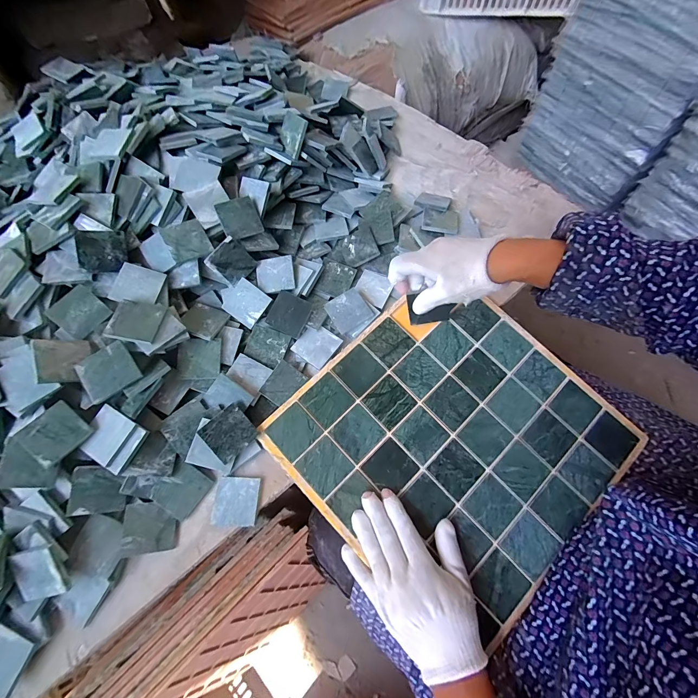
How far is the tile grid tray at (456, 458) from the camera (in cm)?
37.8
